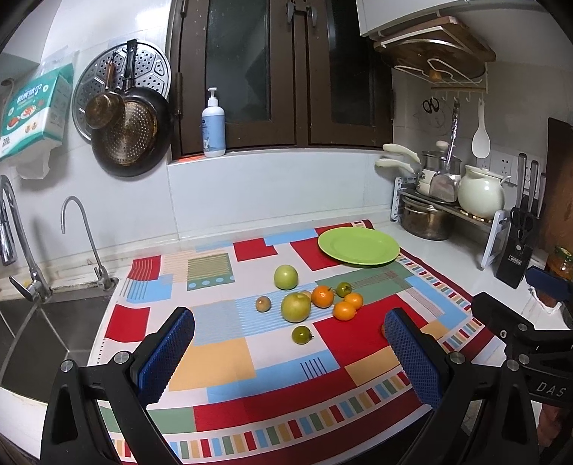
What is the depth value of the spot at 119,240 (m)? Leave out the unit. 0.522
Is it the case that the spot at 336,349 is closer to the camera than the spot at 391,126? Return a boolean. true
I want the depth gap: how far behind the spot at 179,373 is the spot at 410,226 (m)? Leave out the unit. 0.428
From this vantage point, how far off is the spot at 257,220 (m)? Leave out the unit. 0.647
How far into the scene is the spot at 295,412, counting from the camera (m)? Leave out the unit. 0.213
